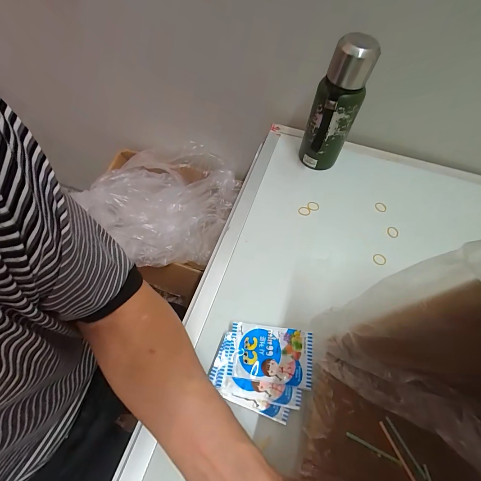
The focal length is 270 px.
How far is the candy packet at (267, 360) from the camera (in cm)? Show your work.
Edge pixels: (234, 356), (312, 356)
Actual size ≈ 9.9 cm
Apparent size = 312 − 234 = 78 px
Depth = focal length × actual size / apparent size = 270 × 9.9 / 78 = 34.3 cm
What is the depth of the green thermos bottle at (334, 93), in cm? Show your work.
Edge pixels: (367, 34), (308, 167)
Actual size ≈ 24.4 cm
Apparent size = √((367 − 308)² + (167 − 34)²) = 145 px
Depth = focal length × actual size / apparent size = 270 × 24.4 / 145 = 45.4 cm
